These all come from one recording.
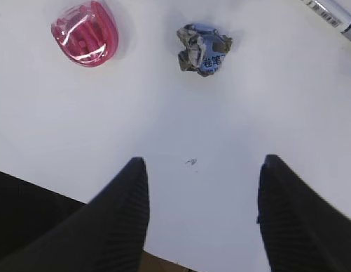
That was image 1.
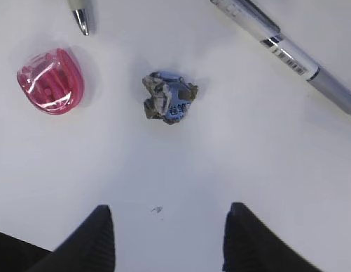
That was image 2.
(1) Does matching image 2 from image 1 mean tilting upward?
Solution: yes
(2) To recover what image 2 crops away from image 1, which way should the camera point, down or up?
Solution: down
